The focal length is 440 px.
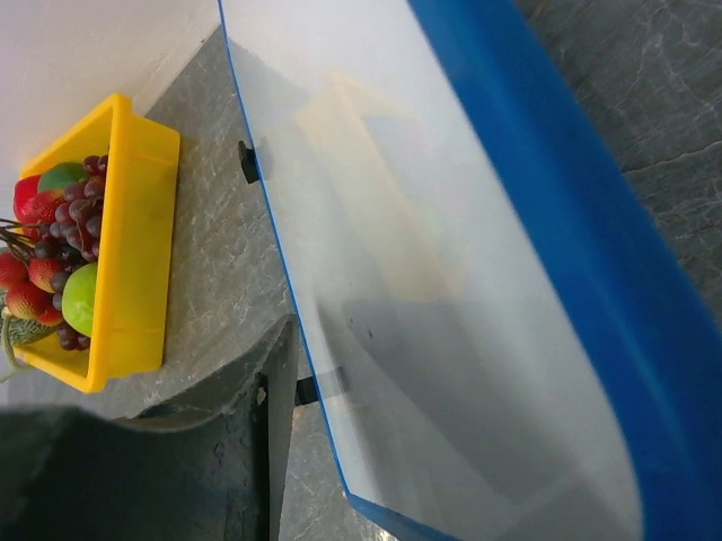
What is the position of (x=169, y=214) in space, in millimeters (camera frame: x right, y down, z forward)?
(-171, -51, 397)

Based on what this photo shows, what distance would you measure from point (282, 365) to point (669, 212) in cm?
14.0

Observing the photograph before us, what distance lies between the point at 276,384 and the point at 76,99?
0.52 m

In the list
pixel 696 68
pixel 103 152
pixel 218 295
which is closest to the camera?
pixel 696 68

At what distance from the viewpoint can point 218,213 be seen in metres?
0.35

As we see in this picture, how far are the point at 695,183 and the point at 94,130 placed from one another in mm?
466

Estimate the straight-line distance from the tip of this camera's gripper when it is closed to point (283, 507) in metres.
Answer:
0.07

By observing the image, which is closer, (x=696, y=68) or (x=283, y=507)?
(x=283, y=507)

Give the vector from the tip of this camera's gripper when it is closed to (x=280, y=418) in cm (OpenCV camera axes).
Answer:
(-1.2, 0.9, -6.8)

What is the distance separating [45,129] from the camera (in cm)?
50.7

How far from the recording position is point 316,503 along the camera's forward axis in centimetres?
24.9

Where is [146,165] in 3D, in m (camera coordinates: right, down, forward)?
(-0.182, -0.091, 0.375)

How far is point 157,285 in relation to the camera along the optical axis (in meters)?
0.39

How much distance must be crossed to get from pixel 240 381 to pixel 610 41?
0.596 feet

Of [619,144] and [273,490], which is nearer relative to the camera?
[273,490]

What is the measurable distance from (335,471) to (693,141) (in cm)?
22.0

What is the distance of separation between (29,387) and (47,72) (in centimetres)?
52.5

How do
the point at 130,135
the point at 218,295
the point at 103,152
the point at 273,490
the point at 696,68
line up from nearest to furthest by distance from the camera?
the point at 273,490, the point at 696,68, the point at 218,295, the point at 130,135, the point at 103,152

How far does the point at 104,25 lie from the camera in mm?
388

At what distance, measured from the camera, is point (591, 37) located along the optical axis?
17.2cm

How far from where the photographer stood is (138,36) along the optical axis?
405mm

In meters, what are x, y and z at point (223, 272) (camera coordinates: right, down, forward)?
(-0.104, 0.001, 0.338)

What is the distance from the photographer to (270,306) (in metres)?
0.29

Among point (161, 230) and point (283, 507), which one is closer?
point (283, 507)

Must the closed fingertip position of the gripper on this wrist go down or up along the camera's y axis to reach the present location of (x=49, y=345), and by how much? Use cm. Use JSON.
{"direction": "down", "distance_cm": 7.2}

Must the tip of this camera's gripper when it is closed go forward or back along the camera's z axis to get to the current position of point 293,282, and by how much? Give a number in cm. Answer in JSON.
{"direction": "forward", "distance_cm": 8.0}

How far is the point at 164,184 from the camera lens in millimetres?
391
